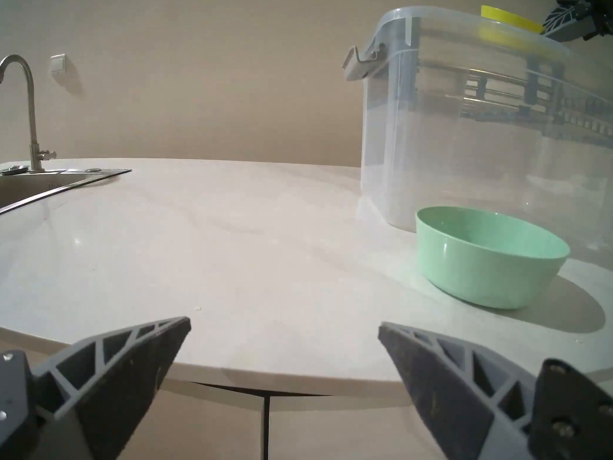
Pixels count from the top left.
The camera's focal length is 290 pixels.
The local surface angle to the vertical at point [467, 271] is 17 deg.
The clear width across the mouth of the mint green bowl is 11.2 centimetres.
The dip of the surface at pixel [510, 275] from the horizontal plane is 76 deg.
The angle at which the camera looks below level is 19 deg.
